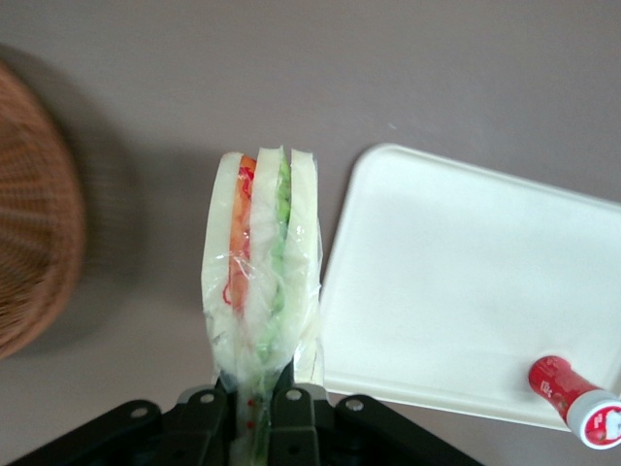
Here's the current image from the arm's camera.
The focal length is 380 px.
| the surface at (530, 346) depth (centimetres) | 41.7 |
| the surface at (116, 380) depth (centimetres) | 39.4 |
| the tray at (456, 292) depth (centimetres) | 39.5 |
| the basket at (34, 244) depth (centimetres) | 33.8 |
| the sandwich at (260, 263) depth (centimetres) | 13.3 |
